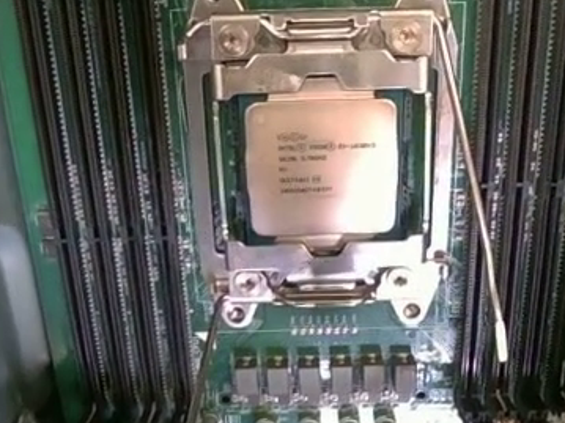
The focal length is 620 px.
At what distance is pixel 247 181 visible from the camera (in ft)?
0.591

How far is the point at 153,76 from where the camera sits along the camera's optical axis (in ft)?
0.582

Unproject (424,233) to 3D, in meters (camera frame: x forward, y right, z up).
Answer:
(0.183, 0.042, -0.007)

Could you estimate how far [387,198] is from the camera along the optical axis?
18.0cm

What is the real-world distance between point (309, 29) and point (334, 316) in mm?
87

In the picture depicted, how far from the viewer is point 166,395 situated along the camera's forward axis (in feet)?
0.670

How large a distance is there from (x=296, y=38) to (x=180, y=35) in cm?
3.3

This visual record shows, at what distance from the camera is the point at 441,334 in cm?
19.8

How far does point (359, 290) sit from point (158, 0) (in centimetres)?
10.1

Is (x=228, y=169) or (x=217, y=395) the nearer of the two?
(x=228, y=169)

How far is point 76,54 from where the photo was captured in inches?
6.94

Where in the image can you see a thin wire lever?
(477, 198)

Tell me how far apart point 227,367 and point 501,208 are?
0.101 m

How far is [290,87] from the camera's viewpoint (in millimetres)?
174

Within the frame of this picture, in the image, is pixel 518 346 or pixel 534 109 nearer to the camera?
pixel 534 109

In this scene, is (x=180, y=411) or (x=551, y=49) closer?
(x=551, y=49)

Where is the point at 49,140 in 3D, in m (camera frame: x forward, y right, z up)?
(0.184, -0.067, 0.020)

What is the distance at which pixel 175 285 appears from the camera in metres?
0.194
